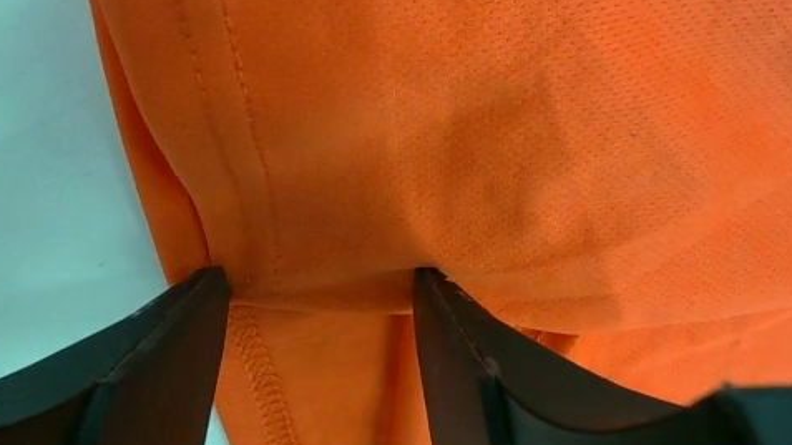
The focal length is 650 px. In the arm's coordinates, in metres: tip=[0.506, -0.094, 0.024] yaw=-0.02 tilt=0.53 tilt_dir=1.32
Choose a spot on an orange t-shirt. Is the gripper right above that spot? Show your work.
Orange t-shirt: pixel (565, 53)
Spot straight below the gripper: (315, 283)
Error right in the picture ~ 0.047 m
Error up in the picture ~ 0.053 m
Picture right, in the arm's axes = (cos(yaw), sin(yaw)) = (cos(-0.02), sin(-0.02)) = (1.000, -0.020)
Picture up, in the arm's axes = (-sin(yaw), cos(yaw)) = (0.020, 1.000)
Move = error right * picture right + error up * picture up = 0.047 * (1.000, -0.020) + 0.053 * (0.020, 1.000) = (0.048, 0.052) m
Target = tip + move = (0.506, -0.094) + (0.048, 0.052) = (0.554, -0.042) m
Distance to move = sqrt(0.048**2 + 0.052**2) = 0.071 m
Lined up (within 0.02 m)? 0.071 >= 0.02, so no
